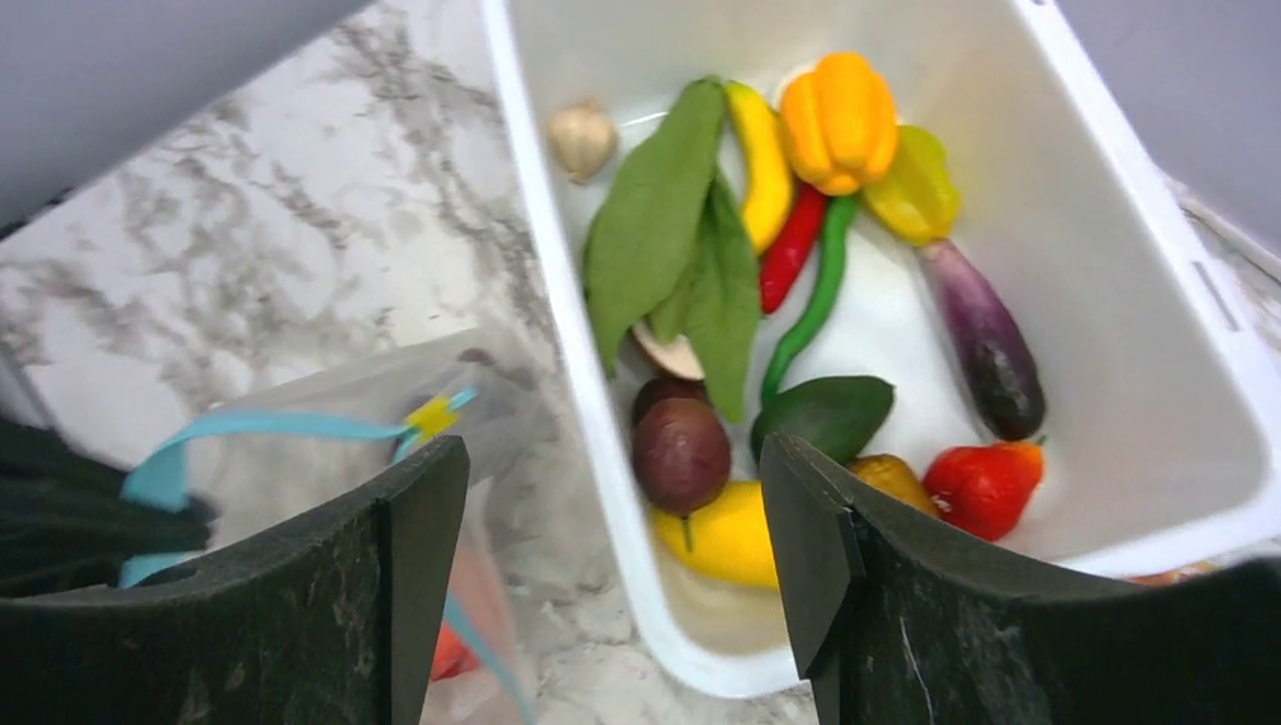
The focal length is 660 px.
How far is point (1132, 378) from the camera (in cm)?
35.5
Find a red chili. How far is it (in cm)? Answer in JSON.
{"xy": [789, 249], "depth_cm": 45.3}
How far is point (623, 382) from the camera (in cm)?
43.7
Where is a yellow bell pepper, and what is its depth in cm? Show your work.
Pixel: (839, 101)
Edges: (829, 55), (848, 194)
Apparent span = √((848 − 829)² + (194 − 55)²) = 140 px
Real span ≈ 9.2 cm
Distance = focal length × real span ÷ apparent span = 660 × 9.2 ÷ 140 = 43.4 cm
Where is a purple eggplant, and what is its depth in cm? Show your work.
Pixel: (994, 355)
Edges: (951, 243), (1024, 438)
Apparent span = √((1024 − 951)² + (438 − 243)²) = 208 px
Real span ≈ 14.1 cm
Distance = focal length × real span ÷ apparent span = 660 × 14.1 ÷ 208 = 44.7 cm
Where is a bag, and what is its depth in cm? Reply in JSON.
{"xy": [317, 431], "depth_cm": 18.5}
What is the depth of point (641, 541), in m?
0.28
